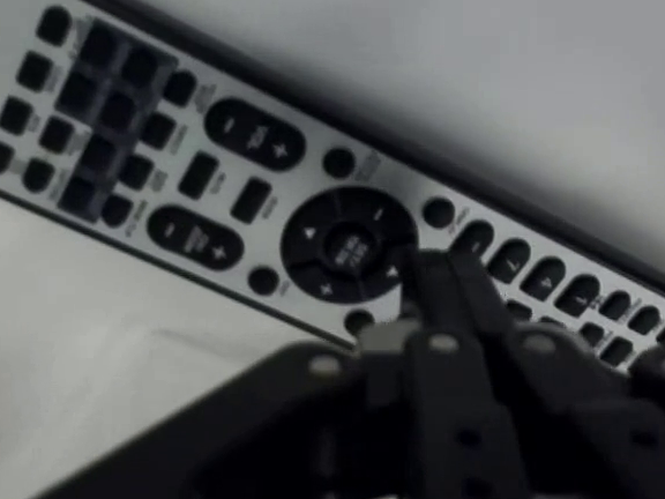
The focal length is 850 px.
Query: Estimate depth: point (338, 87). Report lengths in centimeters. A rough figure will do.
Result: Roughly 18 cm from the viewpoint.
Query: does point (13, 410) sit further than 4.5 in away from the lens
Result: Yes
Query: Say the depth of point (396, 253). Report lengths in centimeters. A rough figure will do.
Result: Estimated at 18 cm.
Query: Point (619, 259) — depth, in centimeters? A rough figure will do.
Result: Estimated at 20 cm.
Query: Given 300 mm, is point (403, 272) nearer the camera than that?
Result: Yes
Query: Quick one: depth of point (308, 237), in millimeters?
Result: 180 mm from the camera.
